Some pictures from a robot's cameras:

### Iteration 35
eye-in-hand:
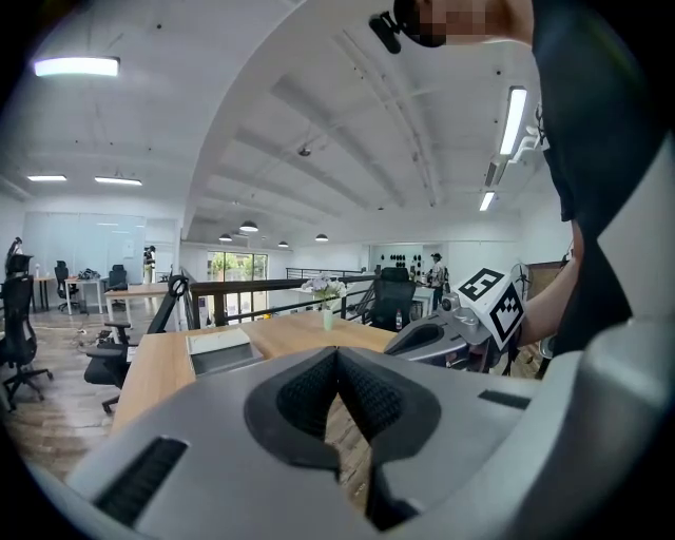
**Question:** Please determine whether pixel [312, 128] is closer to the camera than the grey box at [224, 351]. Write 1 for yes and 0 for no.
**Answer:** 0

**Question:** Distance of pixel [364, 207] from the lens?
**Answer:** 18.1 feet

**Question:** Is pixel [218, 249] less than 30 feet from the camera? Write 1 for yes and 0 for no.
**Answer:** 1


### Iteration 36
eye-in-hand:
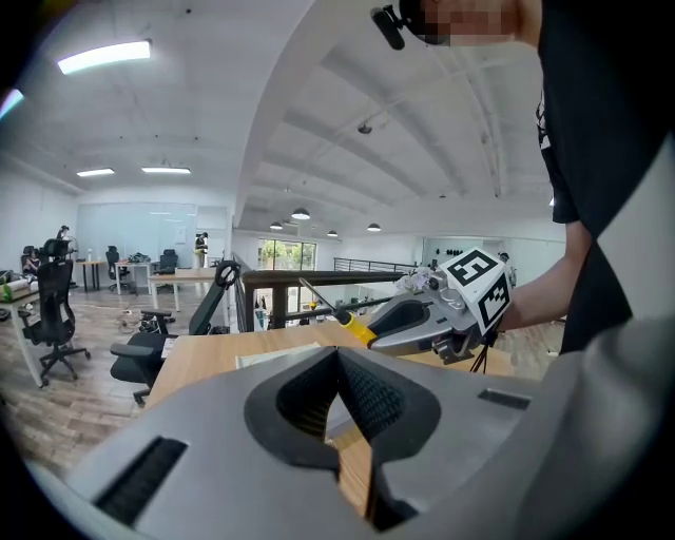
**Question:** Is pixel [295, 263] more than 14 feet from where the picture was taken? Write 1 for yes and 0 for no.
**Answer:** 1

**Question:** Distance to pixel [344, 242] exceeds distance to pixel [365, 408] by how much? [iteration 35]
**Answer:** 20.5 feet

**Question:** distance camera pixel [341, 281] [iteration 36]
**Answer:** 3.1 feet

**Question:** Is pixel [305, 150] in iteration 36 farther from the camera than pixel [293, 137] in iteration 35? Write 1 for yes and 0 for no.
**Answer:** 1

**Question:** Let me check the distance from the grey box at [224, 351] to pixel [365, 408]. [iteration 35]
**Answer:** 2.2 feet

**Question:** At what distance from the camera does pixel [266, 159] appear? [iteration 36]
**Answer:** 11.2 feet

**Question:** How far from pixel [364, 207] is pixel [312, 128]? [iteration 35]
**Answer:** 11.8 feet

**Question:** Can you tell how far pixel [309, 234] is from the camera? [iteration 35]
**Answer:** 21.7 feet

